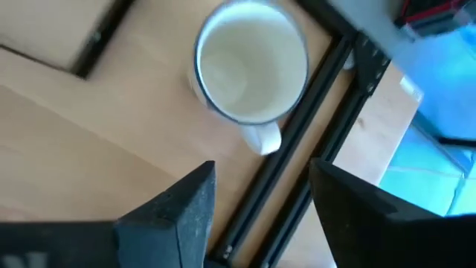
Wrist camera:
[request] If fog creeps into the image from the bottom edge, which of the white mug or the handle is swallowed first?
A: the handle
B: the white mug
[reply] A
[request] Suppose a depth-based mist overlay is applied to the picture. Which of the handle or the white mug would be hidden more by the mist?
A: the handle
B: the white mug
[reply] B
